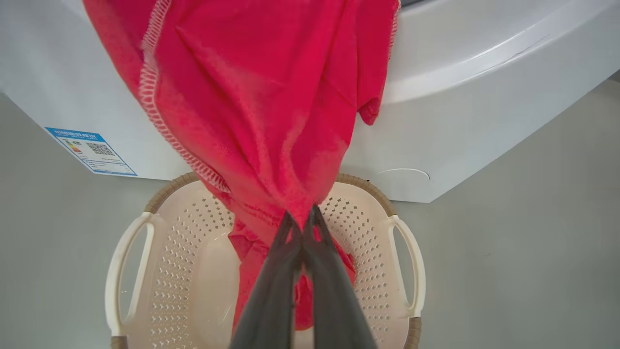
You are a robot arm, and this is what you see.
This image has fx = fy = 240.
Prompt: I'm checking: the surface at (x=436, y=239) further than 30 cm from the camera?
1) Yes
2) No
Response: 1) Yes

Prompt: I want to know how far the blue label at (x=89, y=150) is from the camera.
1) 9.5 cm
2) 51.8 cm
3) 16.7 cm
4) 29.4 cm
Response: 4) 29.4 cm

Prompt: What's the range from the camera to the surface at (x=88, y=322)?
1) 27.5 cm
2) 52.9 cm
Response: 1) 27.5 cm

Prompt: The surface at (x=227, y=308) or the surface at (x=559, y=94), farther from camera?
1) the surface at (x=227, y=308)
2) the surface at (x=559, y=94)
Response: 1) the surface at (x=227, y=308)

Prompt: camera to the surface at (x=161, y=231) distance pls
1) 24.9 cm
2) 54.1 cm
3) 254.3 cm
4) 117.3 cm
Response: 1) 24.9 cm

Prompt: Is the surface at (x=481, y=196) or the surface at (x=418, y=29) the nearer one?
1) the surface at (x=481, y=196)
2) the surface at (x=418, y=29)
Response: 2) the surface at (x=418, y=29)

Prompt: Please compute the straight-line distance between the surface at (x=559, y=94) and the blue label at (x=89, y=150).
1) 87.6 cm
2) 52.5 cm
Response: 2) 52.5 cm

